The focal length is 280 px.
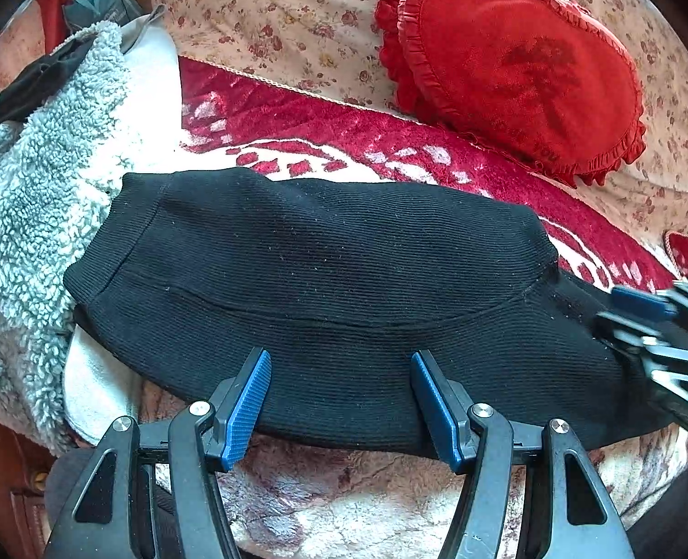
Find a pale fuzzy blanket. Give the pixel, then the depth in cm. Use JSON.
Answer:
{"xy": [344, 515], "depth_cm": 11.0}

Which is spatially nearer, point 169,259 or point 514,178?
point 169,259

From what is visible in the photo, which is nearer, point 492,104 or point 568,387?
point 568,387

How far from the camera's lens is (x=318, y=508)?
11.1cm

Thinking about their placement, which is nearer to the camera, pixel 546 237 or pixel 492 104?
pixel 546 237

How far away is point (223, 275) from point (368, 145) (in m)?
0.18

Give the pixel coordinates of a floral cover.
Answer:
(275, 35)

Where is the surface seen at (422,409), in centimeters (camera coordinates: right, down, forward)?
(3.1, 5.0, 9.9)

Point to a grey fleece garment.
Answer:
(37, 172)

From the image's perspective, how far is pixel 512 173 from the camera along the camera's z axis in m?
0.24

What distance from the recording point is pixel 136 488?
0.04 meters

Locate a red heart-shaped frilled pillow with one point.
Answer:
[517, 76]

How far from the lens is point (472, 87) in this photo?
24.9 cm

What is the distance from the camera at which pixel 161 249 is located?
0.451 ft

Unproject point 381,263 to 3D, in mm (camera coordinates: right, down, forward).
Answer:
(18, -8, 135)

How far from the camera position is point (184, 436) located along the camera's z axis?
0.193 ft

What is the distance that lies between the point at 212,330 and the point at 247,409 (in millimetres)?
53

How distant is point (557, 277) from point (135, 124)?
35.8cm

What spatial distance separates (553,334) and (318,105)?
310 mm

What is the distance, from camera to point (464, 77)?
0.24 meters

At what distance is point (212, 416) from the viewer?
7.0cm
